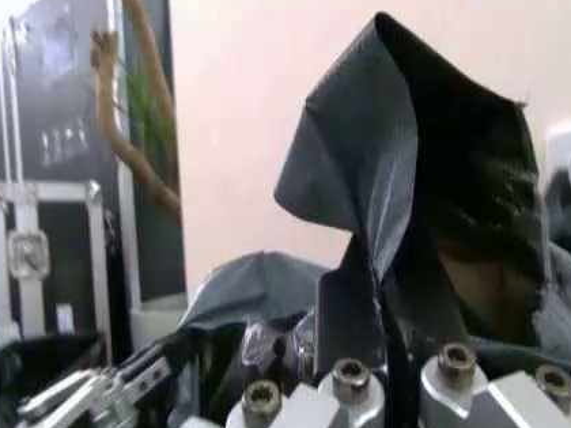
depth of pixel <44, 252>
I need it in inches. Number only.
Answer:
41.2
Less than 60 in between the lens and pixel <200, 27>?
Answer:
Yes
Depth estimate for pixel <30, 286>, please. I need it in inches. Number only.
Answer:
40.3
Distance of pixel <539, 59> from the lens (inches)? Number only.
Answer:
16.9
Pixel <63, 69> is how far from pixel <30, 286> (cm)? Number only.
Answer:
79.9
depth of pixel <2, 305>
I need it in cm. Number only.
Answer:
98.5
